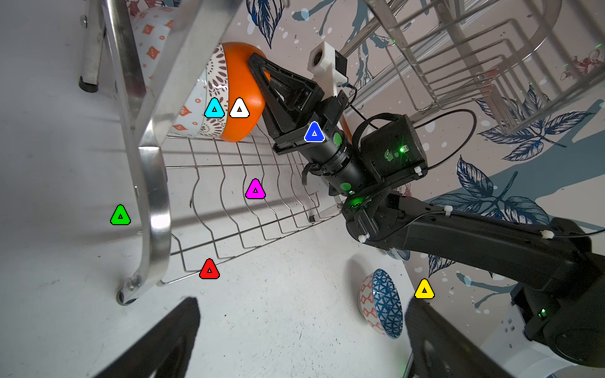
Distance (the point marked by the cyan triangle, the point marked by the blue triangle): 10.5cm
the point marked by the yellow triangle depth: 73.0cm
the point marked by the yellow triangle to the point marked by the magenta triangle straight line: 70.2cm
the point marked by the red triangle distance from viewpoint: 26.7cm
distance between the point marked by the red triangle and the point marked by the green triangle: 11.1cm
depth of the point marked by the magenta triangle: 36.7cm
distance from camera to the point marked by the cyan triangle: 21.7cm
